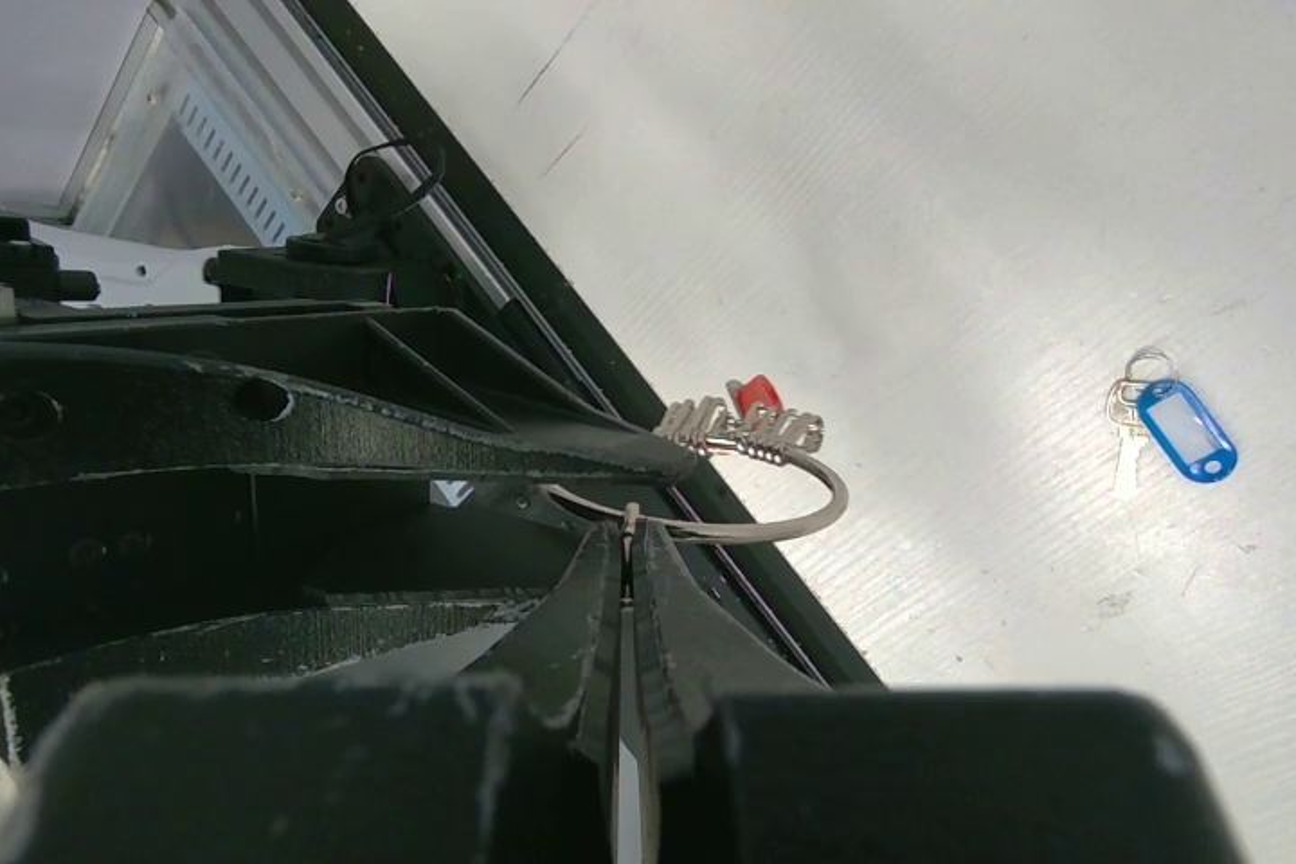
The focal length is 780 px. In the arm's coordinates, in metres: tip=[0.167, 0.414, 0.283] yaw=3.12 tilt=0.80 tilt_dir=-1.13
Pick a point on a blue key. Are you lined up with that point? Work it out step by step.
Blue key: at (1185, 431)
Where the gripper would land if lowered straight down: (858, 385)
Offset right in the image ≈ 0.137 m
Offset up in the image ≈ -0.014 m
Image right, in the arm's axes = (cos(yaw), sin(yaw)) = (cos(3.12), sin(3.12)) = (-1.000, 0.022)
Image up, in the arm's axes = (-sin(yaw), cos(yaw)) = (-0.022, -1.000)
Move = offset right · image right + offset up · image up = 0.137 · (-1.000, 0.022) + (-0.014) · (-0.022, -1.000) = (-0.137, 0.017) m
Target = tip + move = (0.167, 0.414) + (-0.137, 0.017) = (0.030, 0.431) m
Distance to move = √((-0.137)² + 0.017²) = 0.138 m
Lined up (within 0.02 m)? 0.138 ≥ 0.02, so no
